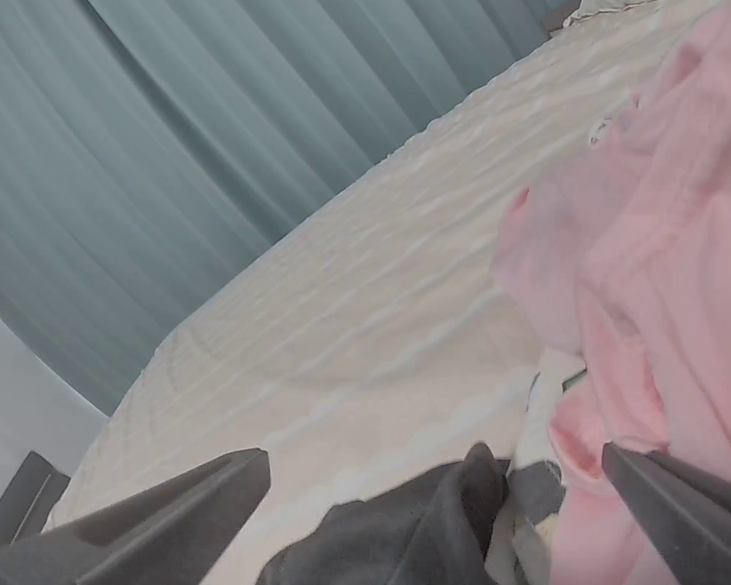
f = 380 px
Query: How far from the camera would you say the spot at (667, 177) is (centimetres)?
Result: ~7.2 cm
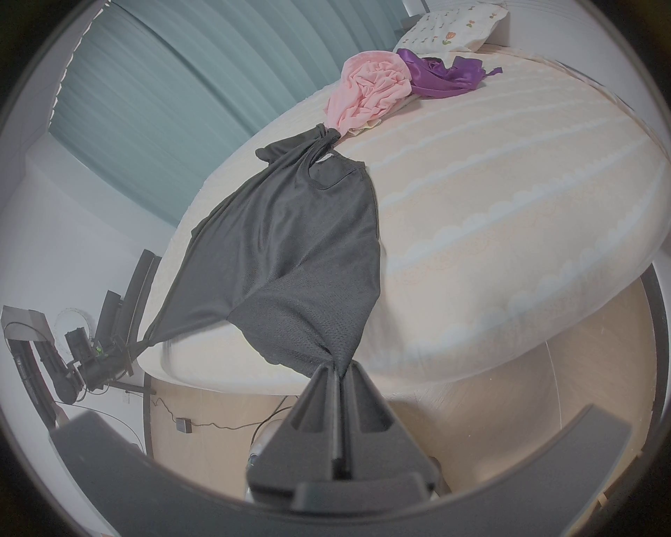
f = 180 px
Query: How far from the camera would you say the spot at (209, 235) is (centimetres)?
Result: ~40.4 cm
